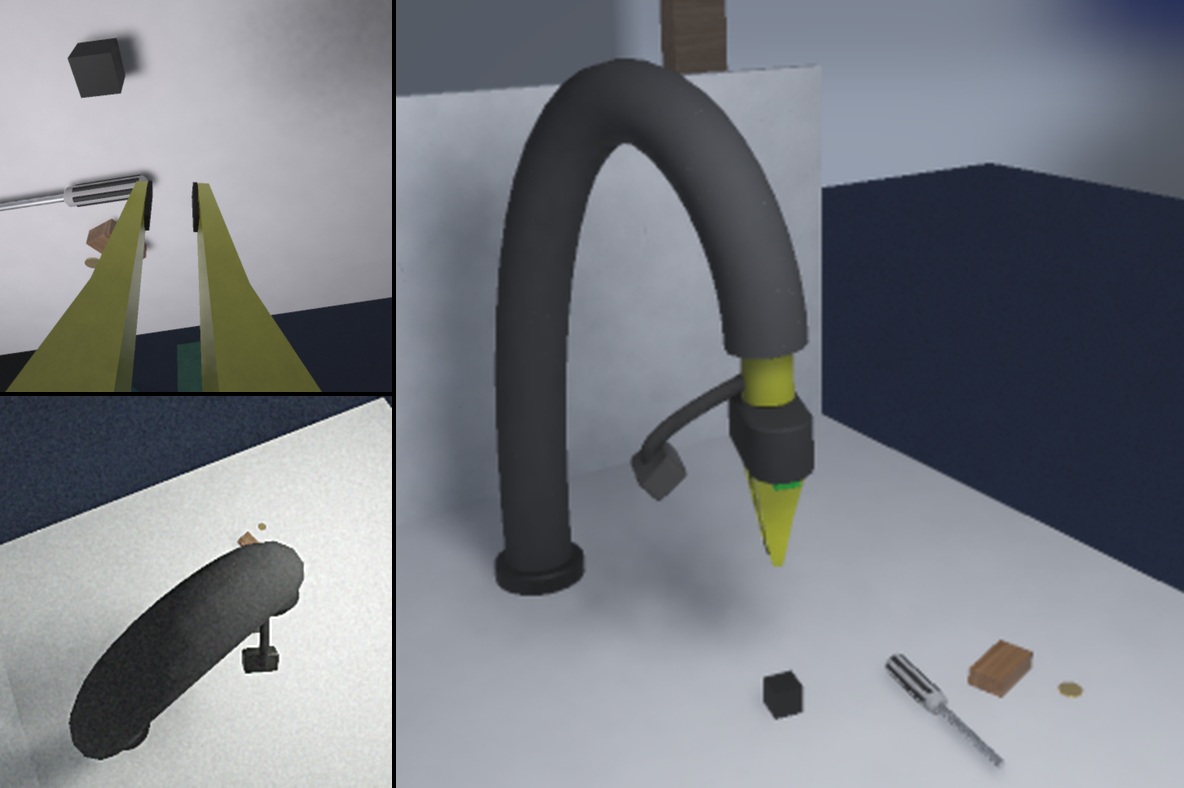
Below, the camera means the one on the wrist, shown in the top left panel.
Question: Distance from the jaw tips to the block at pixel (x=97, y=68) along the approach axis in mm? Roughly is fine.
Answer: 89 mm.

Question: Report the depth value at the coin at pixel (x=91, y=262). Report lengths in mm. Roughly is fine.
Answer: 359 mm.

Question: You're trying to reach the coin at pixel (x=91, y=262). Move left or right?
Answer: Left.

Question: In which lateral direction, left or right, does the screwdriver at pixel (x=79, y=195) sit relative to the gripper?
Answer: Left.

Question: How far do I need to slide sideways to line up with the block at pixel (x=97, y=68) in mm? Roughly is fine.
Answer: Left: 46 mm.

